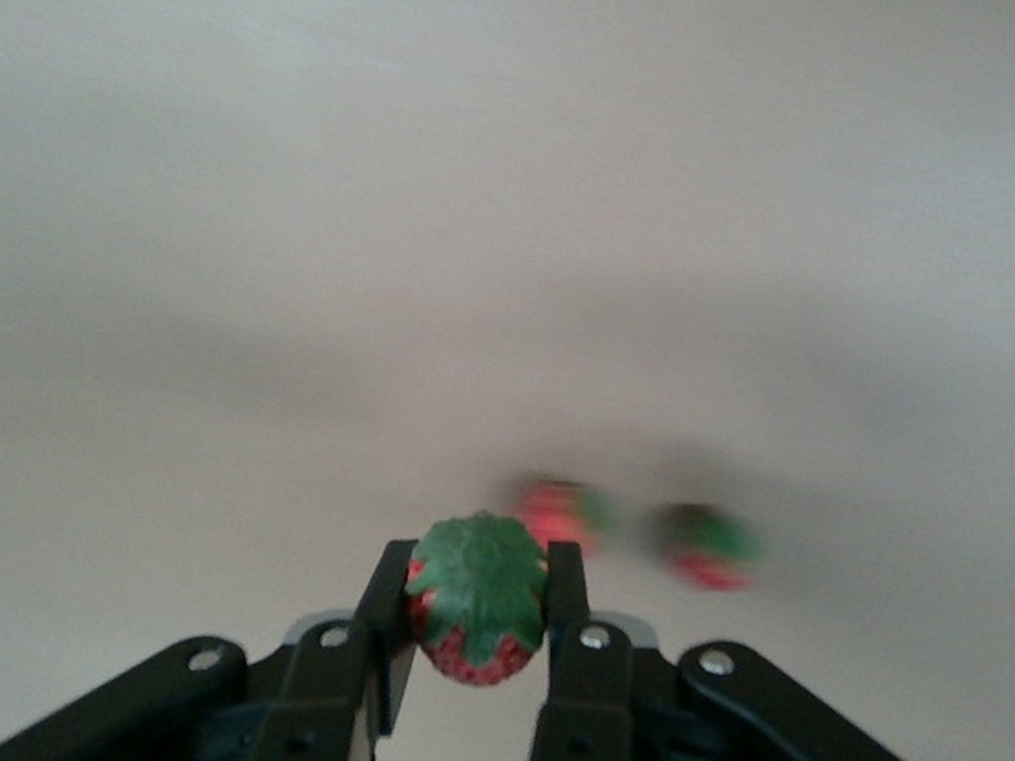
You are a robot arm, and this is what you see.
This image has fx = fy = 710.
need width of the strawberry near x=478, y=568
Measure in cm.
roughly 2.6 cm
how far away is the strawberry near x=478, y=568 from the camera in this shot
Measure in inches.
roughly 5.3 in
